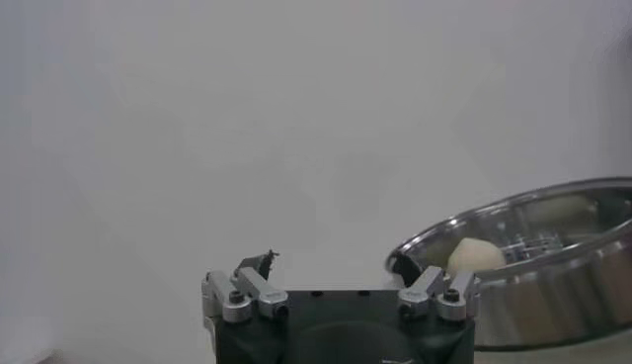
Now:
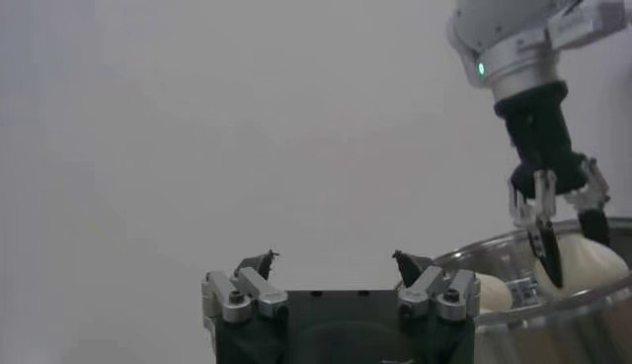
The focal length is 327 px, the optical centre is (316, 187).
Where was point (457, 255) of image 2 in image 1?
[452, 222]
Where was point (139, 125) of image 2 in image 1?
[128, 100]
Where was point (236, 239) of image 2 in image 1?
[231, 214]
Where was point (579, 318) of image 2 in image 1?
[569, 271]
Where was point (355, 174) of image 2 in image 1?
[350, 146]
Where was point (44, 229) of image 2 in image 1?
[37, 209]
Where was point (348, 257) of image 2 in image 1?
[343, 229]
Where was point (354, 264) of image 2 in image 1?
[349, 236]
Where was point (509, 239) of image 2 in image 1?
[502, 206]
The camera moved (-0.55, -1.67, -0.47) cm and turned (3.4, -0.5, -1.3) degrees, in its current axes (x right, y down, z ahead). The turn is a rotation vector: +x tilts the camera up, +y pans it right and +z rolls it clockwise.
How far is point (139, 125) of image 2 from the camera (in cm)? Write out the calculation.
In image 1: (128, 100)
Lens distortion: small
Corrected for the turn = (128, 100) rotated by (-3.4, 0.5, 1.3) degrees = (136, 117)
Parallax in y = 117 - 125 = -8 px, too small to triangulate
Estimated depth ≈ 66.5 cm
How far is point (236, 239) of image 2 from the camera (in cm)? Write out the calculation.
In image 1: (231, 214)
Lens distortion: small
Corrected for the turn = (231, 214) rotated by (-3.4, 0.5, 1.3) degrees = (233, 232)
Parallax in y = 232 - 239 = -7 px, too small to triangulate
Estimated depth ≈ 67.8 cm
